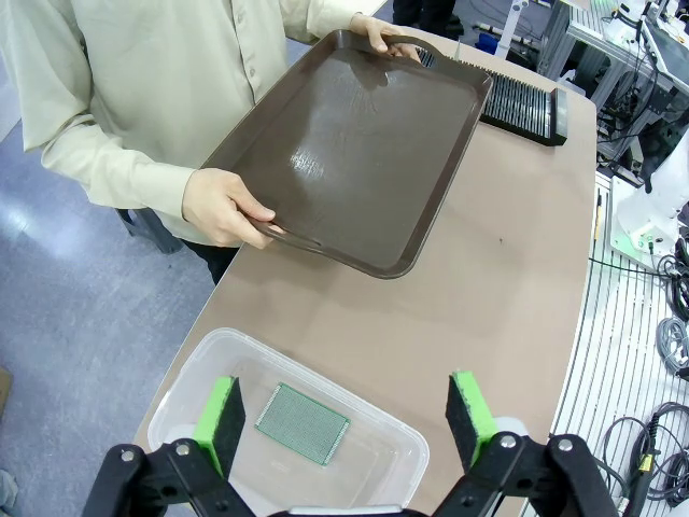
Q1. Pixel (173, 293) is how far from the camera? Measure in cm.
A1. That's 151.8 cm.

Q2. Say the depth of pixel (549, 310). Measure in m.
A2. Depth: 0.610 m.

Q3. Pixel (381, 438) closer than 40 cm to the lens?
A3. No

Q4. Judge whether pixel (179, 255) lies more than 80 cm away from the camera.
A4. Yes

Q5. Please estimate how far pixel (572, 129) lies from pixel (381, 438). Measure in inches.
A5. Roughly 32.0 in.

